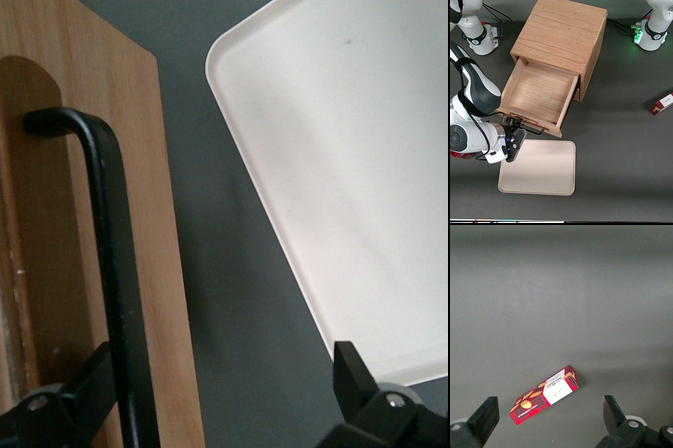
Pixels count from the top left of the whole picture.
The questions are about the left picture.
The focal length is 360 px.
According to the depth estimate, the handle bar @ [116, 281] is 116mm from the camera.
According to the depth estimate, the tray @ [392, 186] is 327mm from the camera.
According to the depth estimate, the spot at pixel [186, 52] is 395mm from the camera.
